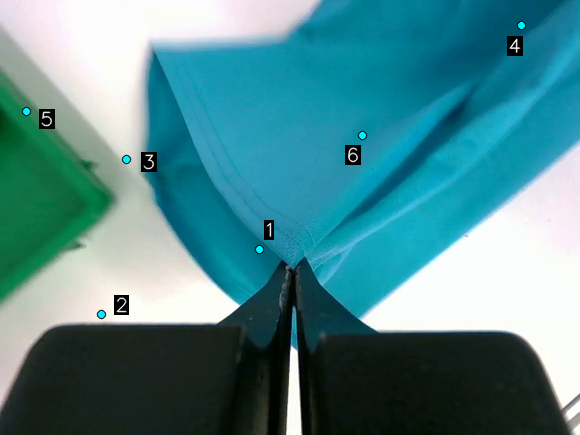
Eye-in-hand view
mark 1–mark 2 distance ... 7 in.
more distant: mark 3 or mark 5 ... Mark 3.
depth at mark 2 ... 13 in.
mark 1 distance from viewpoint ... 13 in.
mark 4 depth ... 12 in.
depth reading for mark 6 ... 11 in.
